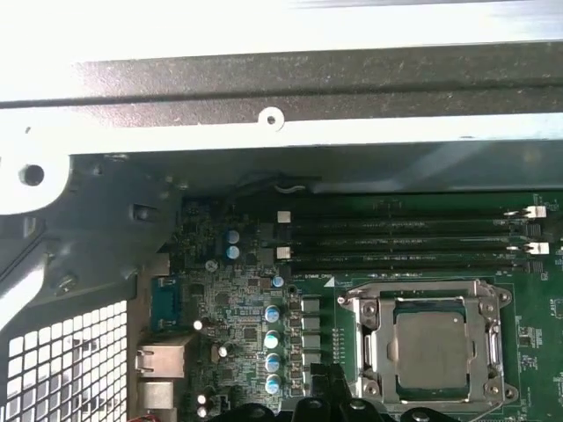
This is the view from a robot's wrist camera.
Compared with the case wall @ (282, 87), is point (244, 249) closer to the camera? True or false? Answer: False
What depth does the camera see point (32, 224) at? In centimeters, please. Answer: 8.2 cm
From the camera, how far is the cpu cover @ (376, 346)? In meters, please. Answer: 0.200 m
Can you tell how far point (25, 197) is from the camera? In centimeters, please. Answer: 7.2 cm
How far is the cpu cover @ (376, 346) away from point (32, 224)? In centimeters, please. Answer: 18.0 cm
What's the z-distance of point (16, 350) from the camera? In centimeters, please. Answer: 10.8 cm
